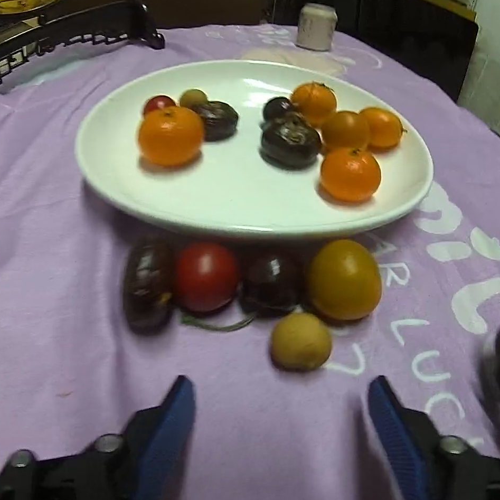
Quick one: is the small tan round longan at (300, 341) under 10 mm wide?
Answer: no
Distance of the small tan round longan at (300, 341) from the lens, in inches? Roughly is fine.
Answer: Roughly 5 in from the viewpoint.
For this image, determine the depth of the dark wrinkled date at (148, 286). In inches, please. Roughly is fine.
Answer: It's 5 in away.
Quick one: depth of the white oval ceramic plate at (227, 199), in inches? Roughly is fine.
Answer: The camera is 7 in from the white oval ceramic plate at (227, 199).
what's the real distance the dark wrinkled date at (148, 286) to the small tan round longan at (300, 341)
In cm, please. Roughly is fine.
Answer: ~6 cm
